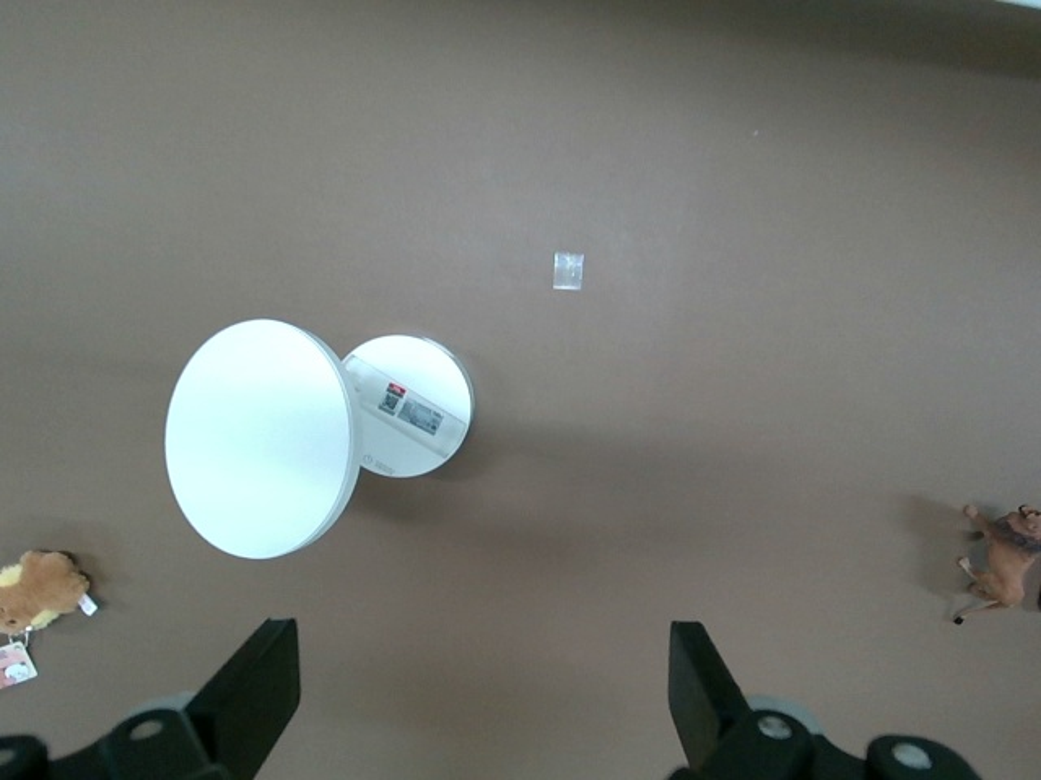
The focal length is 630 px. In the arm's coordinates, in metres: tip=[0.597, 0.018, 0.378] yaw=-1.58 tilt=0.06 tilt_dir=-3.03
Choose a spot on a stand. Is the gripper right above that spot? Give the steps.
Stand: pixel (410, 405)
Spot straight below the gripper: (510, 401)
Gap right in the image ≈ -0.082 m
Gap up in the image ≈ 0.002 m
Image right, in the arm's axes = (cos(yaw), sin(yaw)) = (cos(-1.58), sin(-1.58)) = (-0.009, -1.000)
Image up, in the arm's axes = (-sin(yaw), cos(yaw)) = (1.000, -0.009)
Move = gap right × image right + gap up × image up = -0.082 × (-0.009, -1.000) + 0.002 × (1.000, -0.009) = (0.003, 0.082) m
New position = tip + move = (0.597, 0.018) + (0.003, 0.082) = (0.600, 0.100) m
Length of the move = √(0.003² + 0.082²) = 0.082 m
Lined up (within 0.02 m)? 0.082 ≥ 0.02, so no
